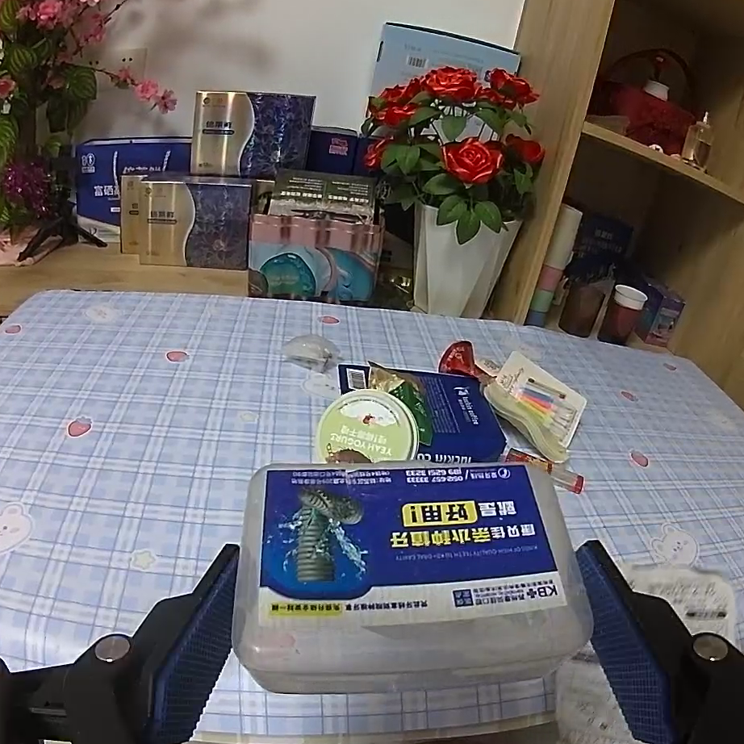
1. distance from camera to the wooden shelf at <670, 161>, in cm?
64.0 cm
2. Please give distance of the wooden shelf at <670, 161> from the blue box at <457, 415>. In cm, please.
57.6 cm
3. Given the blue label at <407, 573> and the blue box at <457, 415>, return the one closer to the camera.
the blue label
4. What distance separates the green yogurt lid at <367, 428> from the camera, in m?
0.411 m
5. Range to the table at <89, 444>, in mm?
388 mm
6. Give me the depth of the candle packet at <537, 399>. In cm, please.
52.3 cm
